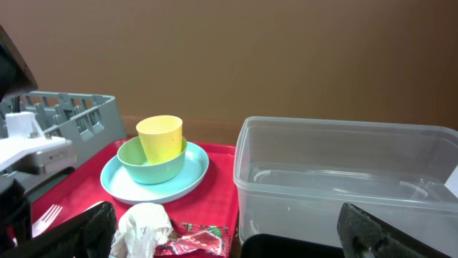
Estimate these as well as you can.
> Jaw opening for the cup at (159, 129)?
About 7.0 cm across.
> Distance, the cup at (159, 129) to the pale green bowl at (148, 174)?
About 7.7 cm apart.
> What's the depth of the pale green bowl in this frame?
Somewhere near 36.2 cm.
